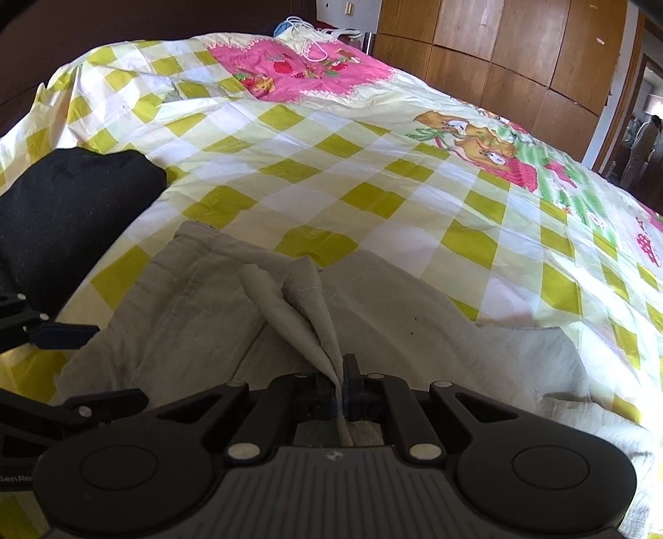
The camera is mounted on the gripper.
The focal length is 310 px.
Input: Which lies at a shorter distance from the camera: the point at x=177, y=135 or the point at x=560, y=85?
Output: The point at x=177, y=135.
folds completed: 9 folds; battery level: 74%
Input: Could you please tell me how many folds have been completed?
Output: 9 folds
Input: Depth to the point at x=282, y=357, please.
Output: 0.164 m.
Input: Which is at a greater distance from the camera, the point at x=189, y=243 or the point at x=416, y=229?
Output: The point at x=416, y=229.
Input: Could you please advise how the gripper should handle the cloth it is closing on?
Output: Pinch the raised fold firmly and lift it slowly so the fabric doesn't slip or snag.
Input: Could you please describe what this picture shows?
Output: A black gripper is pinching a greyish-beige cloth on a bed with a yellow-and-white checked cover, with a folded black cloth to the left and wooden cupboard doors in the background.
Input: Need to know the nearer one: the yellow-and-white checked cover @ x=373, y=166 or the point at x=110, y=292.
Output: The point at x=110, y=292.
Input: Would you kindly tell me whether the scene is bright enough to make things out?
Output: Yes, the scene is well lit and the main items are easy to make out.
